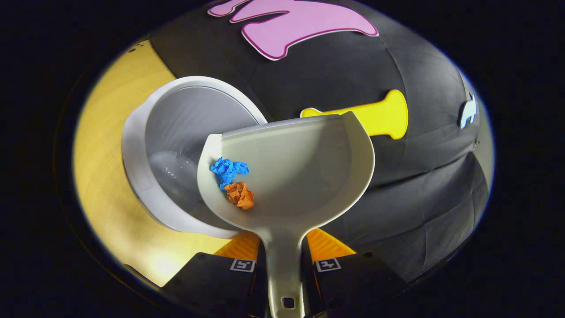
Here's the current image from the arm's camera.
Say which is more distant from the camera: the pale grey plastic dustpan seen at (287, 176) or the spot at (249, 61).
the spot at (249, 61)

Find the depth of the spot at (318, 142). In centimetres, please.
about 15.3 cm

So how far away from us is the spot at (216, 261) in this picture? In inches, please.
about 2.3 in

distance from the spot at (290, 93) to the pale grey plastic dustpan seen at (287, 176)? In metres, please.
about 0.247 m

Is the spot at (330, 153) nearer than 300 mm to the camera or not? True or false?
true

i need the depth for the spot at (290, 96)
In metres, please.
about 0.301 m

